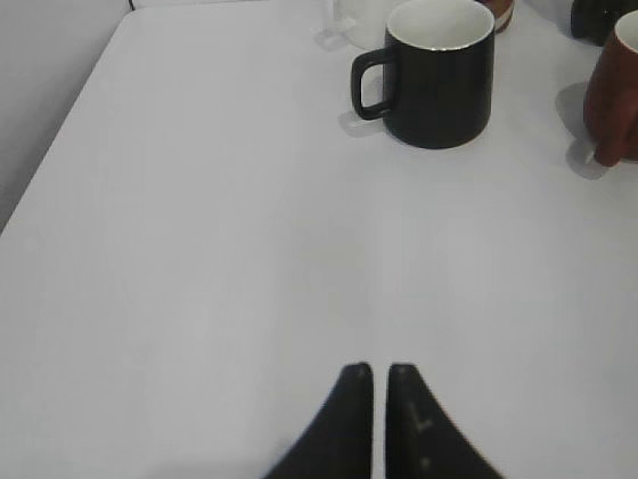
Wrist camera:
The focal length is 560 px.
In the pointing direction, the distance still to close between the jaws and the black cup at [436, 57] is 12.5 inches.
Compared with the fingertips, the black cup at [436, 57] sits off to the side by 1.8 inches to the right.
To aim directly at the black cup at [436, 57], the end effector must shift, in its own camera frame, up.
